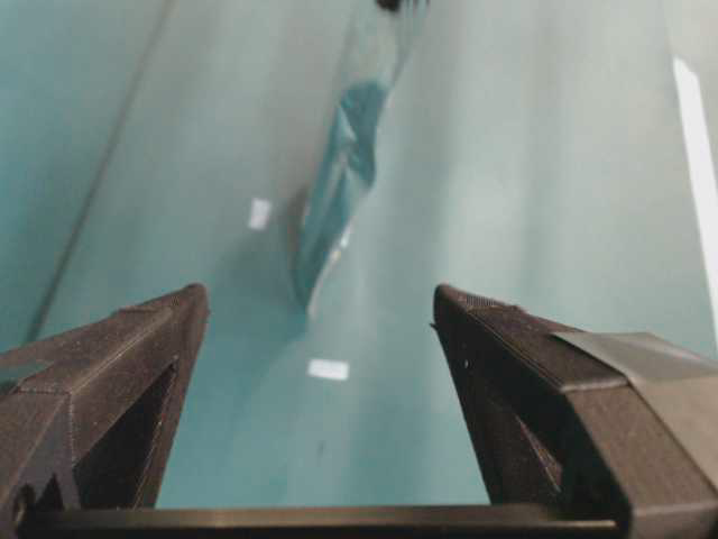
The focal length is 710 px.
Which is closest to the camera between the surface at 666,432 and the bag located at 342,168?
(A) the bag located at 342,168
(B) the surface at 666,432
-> B
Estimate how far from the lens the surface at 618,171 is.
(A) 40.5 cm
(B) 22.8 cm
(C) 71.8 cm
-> A
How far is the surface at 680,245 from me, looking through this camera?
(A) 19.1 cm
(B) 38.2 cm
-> B
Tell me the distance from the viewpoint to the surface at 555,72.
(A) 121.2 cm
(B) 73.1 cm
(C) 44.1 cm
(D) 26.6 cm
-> C
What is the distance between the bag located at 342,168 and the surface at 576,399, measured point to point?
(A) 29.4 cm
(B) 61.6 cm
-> A
